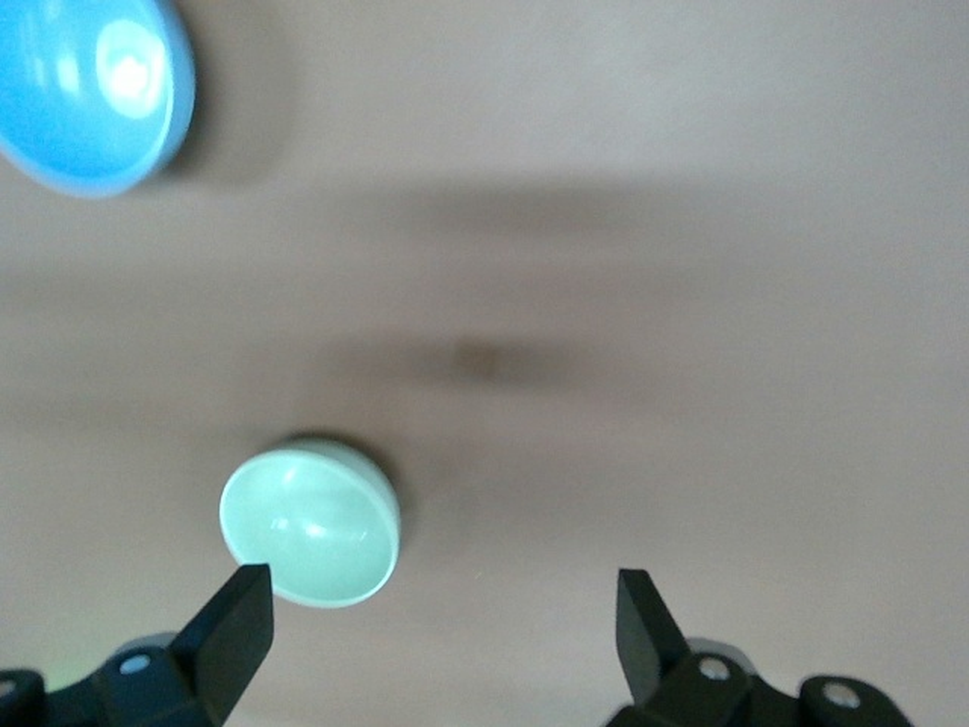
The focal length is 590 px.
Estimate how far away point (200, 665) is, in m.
0.11
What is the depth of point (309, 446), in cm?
43.5
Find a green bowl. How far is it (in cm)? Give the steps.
Position in the image: (311, 523)
Opposite edges: (244, 462), (386, 580)
Size in the image = √((386 - 244)² + (580 - 462)²) = 185 px
Actual size ≈ 13.3 cm
Distance from the camera = focal length · actual size / size in the image = 590 · 13.3 / 185 = 42.4 cm
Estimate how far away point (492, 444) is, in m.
0.43
